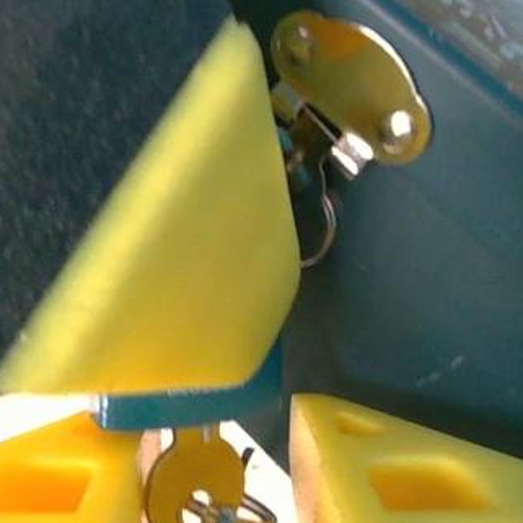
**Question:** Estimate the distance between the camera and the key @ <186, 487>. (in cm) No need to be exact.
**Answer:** 8 cm

